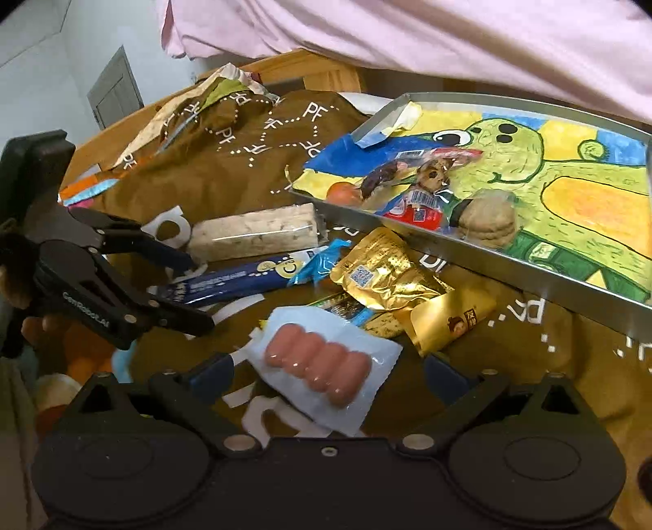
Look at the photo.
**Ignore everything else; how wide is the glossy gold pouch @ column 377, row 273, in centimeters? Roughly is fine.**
~6 centimeters

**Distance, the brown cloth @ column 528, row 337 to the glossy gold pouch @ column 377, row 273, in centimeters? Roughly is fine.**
~11 centimeters

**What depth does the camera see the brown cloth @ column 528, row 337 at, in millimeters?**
~157 millimeters

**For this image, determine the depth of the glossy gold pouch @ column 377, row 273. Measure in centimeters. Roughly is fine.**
~20 centimeters

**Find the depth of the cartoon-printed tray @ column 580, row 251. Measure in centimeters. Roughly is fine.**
~17 centimeters

